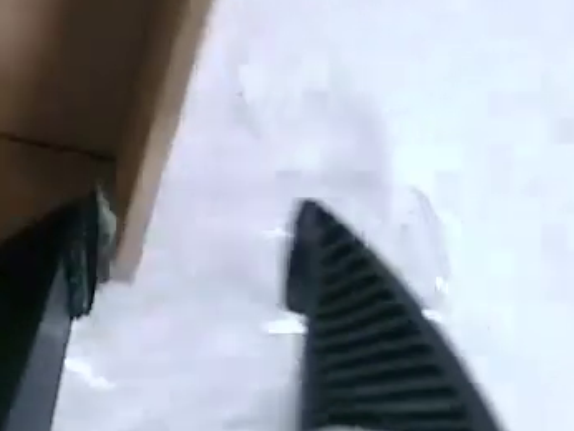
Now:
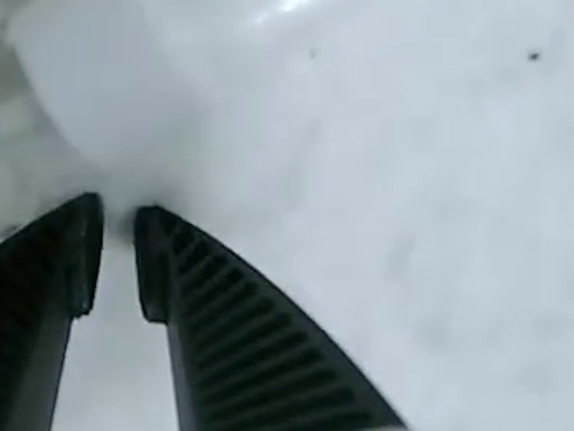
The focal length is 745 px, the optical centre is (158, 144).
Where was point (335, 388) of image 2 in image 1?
on the gripper
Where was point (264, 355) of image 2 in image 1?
on the gripper
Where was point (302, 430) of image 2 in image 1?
on the gripper
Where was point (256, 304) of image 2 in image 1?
on the gripper
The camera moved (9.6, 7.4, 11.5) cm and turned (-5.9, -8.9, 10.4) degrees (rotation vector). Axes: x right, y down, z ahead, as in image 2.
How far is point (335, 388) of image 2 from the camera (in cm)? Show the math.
Match in image 1: it moves with the camera, so can't triangulate
Depth by eye ≈ 9.2 cm
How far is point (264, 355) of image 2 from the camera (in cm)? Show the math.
Match in image 1: it moves with the camera, so can't triangulate
Depth by eye ≈ 9.7 cm
